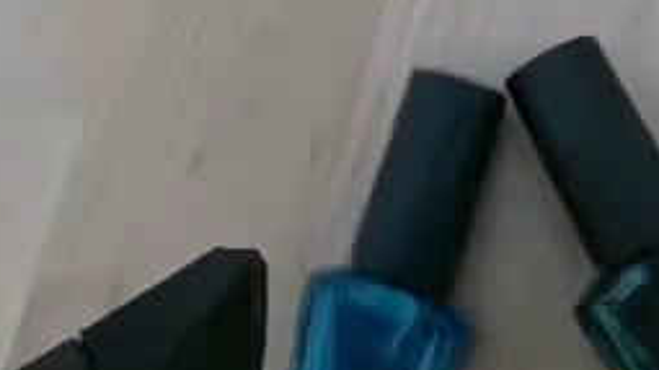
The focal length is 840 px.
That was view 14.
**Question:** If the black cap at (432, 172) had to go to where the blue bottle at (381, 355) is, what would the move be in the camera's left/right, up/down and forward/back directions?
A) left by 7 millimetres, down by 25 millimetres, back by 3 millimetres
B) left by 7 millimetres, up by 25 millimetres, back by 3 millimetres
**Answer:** A

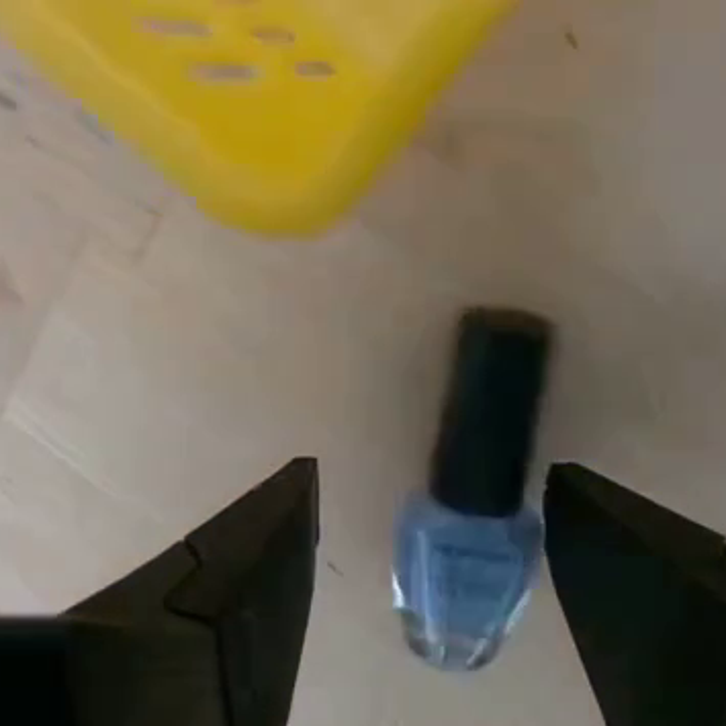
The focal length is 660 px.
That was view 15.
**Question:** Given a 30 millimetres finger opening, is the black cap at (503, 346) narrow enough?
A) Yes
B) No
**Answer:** A

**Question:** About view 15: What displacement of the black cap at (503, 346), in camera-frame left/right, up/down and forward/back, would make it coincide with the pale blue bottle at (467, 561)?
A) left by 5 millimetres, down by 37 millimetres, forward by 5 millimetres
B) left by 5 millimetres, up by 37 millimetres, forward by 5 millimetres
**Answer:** A

